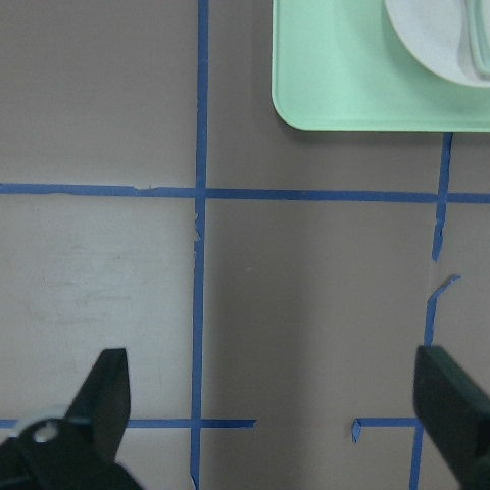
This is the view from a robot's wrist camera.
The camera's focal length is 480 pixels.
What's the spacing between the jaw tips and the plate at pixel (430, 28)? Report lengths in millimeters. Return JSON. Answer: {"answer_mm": 397}
